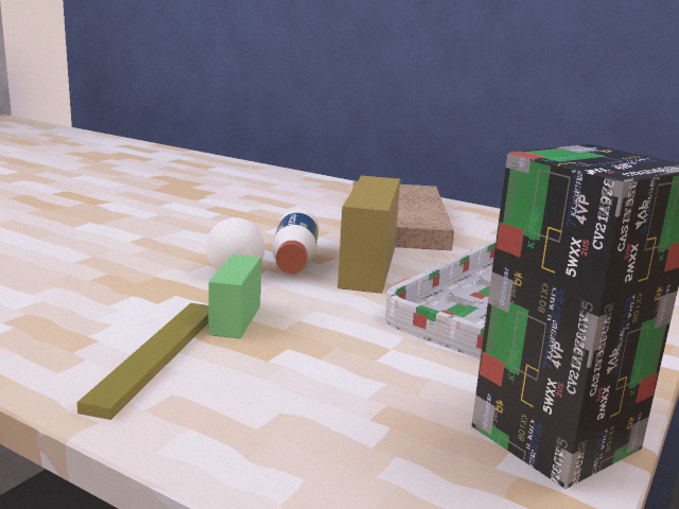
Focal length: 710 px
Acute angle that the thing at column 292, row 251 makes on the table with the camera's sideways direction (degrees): 89
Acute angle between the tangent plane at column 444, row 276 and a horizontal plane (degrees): 89
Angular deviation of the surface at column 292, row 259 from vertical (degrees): 0
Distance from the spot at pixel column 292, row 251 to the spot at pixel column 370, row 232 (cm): 8.0
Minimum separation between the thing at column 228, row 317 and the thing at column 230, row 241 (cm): 4.2
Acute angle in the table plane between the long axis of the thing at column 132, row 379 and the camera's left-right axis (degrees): 77
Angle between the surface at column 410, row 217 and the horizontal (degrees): 0
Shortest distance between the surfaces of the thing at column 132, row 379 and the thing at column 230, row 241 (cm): 6.9
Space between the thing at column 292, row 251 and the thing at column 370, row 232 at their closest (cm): 3.0
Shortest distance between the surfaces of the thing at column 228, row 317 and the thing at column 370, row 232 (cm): 8.4
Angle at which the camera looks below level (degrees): 19
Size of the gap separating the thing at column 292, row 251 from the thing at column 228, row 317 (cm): 6.7
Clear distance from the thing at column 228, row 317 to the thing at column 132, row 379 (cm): 0.6
